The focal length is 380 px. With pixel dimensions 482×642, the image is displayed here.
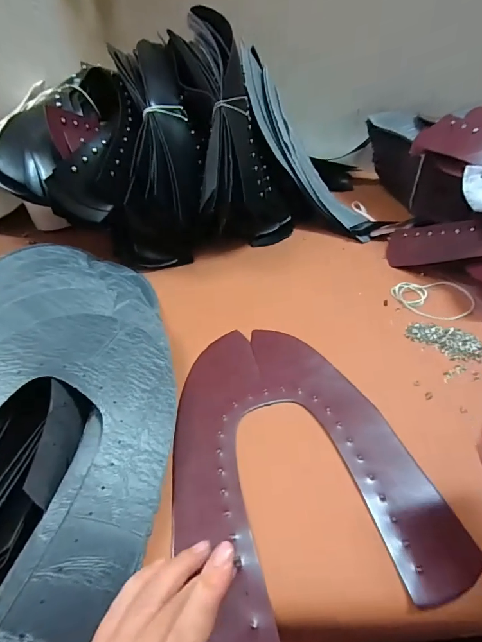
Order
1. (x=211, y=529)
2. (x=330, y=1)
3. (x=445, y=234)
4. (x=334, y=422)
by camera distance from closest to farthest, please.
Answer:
(x=211, y=529) → (x=334, y=422) → (x=445, y=234) → (x=330, y=1)

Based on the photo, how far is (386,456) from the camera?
0.32 metres

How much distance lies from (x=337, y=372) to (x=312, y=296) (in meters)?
0.12

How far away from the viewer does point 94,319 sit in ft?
1.19

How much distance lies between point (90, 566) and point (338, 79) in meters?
0.69

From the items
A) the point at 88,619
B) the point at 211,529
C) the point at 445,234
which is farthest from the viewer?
the point at 445,234

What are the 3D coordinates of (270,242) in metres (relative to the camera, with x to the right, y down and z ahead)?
(0.042, -0.113, 0.539)

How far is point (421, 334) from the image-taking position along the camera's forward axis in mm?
425

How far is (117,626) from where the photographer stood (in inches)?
8.57

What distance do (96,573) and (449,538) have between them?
0.814 feet

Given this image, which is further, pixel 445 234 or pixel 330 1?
pixel 330 1

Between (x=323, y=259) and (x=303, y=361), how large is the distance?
0.618 ft

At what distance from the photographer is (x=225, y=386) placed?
366 millimetres

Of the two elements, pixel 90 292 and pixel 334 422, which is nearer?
pixel 334 422

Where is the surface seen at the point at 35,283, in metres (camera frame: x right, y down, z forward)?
(-0.202, -0.037, 0.369)

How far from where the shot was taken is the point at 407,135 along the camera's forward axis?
554 millimetres

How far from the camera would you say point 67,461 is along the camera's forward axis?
0.28 m

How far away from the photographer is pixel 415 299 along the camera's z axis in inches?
18.65

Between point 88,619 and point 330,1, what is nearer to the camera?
point 88,619

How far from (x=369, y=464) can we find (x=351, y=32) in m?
0.60

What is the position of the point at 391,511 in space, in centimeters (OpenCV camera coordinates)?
(11.5, 14.6, 28.7)

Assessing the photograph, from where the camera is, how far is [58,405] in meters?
0.28

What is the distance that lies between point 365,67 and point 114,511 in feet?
2.18
